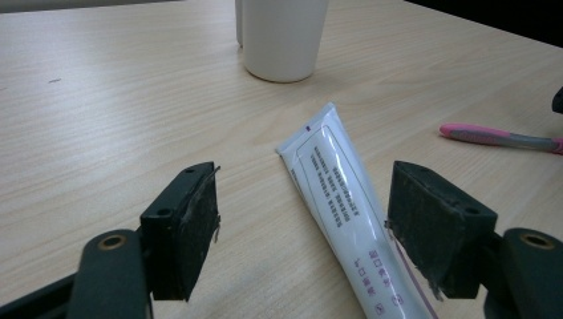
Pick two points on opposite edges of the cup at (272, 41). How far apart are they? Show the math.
Actual size ≈ 6.9 cm
Edges: (239, 41), (319, 41)
Size in the image = 319 - 239 = 80 px
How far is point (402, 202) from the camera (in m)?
0.090
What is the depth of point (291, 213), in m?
0.148
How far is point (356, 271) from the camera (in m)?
0.102
